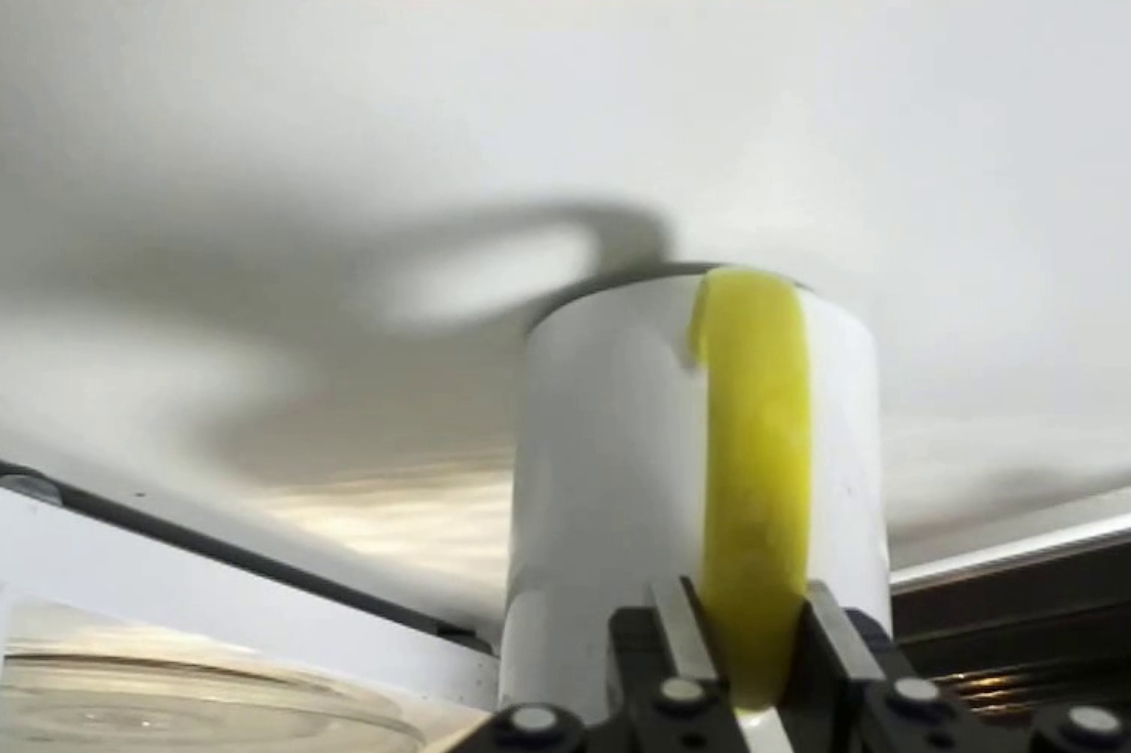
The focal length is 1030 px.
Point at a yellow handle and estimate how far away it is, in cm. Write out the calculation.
Position in the image: (748, 315)
Edge pixels: (746, 269), (760, 708)
Span in pixels = sqrt((760 - 746)^2 + (708 - 269)^2) = 439 px
True span ≈ 7.2 cm
Depth = focal length * true span / span in pixels = 1030 * 7.2 / 439 = 16.9 cm
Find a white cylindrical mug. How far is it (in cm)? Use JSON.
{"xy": [614, 427], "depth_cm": 18.4}
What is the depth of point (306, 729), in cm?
46.9
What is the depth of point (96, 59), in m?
0.154
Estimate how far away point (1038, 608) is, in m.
0.336
